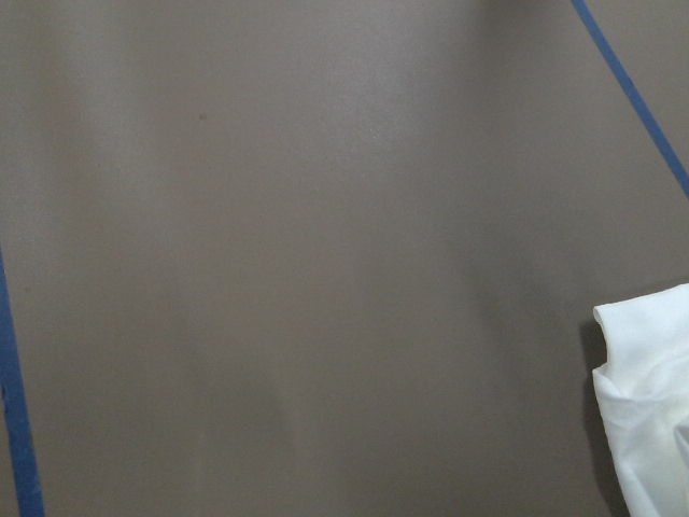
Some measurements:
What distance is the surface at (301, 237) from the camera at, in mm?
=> about 277 mm
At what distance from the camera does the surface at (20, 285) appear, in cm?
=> about 25.1 cm
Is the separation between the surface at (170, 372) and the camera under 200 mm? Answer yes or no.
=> no
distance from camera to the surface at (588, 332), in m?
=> about 0.277 m
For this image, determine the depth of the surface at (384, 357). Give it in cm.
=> about 26.0 cm
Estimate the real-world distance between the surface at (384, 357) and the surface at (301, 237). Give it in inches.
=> about 3.1 in
